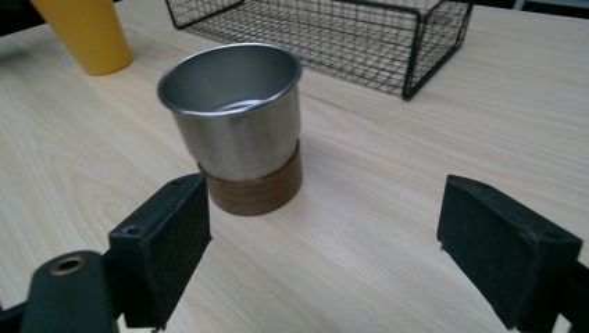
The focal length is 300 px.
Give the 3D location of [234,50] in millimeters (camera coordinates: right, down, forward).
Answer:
(-38, -74, 193)

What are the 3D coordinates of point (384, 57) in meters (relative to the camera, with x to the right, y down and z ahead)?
(0.101, -0.123, 0.339)

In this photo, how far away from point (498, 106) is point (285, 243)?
225 mm

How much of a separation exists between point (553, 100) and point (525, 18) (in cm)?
20.3

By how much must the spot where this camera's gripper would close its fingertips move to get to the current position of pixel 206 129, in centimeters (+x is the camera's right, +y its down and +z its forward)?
(-5.1, -2.4, 3.2)

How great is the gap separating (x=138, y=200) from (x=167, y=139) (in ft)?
0.23

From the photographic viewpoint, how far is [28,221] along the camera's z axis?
20.9 centimetres

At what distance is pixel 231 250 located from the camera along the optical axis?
0.597 ft

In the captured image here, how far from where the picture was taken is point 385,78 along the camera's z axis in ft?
1.02

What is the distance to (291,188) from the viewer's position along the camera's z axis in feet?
0.65

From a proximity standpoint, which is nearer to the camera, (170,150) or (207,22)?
(170,150)

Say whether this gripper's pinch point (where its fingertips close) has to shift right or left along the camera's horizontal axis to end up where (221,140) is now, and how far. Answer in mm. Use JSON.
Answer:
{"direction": "left", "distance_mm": 45}

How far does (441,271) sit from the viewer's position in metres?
0.16

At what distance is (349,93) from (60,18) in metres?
0.31

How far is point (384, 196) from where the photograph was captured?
0.20 metres

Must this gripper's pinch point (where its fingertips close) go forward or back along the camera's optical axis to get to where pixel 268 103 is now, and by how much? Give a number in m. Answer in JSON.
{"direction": "forward", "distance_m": 0.028}

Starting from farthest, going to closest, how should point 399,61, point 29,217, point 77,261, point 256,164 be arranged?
1. point 399,61
2. point 29,217
3. point 256,164
4. point 77,261

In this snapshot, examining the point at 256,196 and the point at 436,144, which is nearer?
the point at 256,196

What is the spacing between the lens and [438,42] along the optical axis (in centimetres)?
35.9

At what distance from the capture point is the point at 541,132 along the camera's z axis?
0.23m

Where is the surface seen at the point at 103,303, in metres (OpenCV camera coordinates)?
(-0.031, 0.022, 0.049)

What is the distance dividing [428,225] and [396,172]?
0.152 feet

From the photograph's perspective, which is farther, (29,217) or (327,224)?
(29,217)

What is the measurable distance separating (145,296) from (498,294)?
3.24 inches

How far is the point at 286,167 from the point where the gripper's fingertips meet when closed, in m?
0.07

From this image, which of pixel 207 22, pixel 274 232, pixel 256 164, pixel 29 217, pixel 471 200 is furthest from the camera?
pixel 207 22

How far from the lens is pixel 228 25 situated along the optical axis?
451 millimetres
